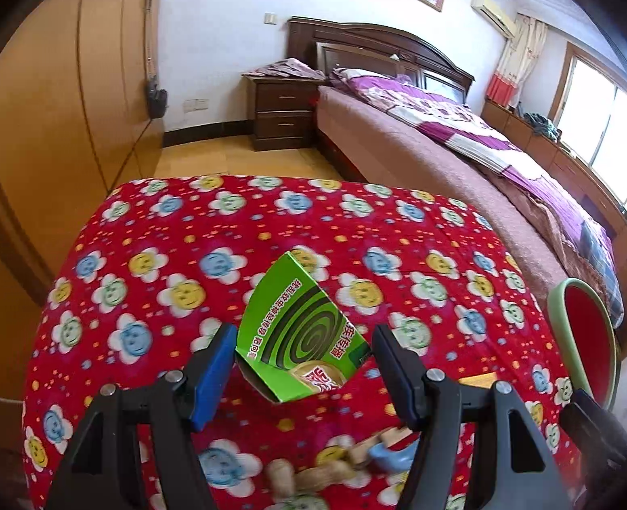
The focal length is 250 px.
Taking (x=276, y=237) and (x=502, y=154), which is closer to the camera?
(x=276, y=237)

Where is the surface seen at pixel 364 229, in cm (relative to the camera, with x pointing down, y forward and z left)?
(-2.7, 25.6, -5.3)

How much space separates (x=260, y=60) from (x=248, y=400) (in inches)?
74.58

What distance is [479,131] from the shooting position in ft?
4.181

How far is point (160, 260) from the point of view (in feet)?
0.635

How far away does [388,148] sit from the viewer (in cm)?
94.3

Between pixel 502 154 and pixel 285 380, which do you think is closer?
pixel 285 380

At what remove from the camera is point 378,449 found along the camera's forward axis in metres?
0.110

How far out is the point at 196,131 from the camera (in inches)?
59.93

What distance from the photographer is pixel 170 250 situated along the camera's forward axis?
20.3 centimetres

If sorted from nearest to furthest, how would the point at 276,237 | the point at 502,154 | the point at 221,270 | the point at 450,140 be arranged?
the point at 221,270, the point at 276,237, the point at 450,140, the point at 502,154

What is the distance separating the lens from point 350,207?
0.278 meters

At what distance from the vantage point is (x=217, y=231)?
0.226 m

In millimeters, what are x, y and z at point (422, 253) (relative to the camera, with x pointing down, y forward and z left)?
(-2, 246, -116)

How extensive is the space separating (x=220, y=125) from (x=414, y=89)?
1.461 m

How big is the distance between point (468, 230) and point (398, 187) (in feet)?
2.298

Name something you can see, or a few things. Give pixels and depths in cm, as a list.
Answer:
- blue clip [391,453]: 10.6 cm
- dark nightstand [284,113]: 139.2 cm
- green mosquito-coil box [297,335]: 11.0 cm
- red flowered cloth [269,222]: 24.3 cm

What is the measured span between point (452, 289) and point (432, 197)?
16.9cm
